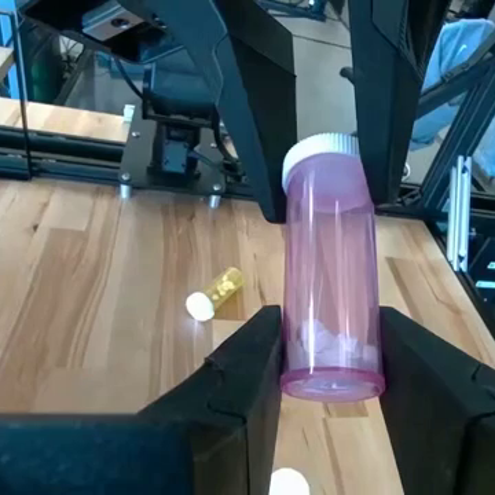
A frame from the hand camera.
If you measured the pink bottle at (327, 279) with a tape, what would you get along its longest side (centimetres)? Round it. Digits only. 6
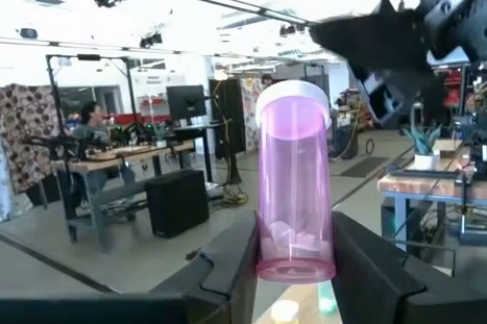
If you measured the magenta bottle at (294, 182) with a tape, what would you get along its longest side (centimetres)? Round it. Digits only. 7
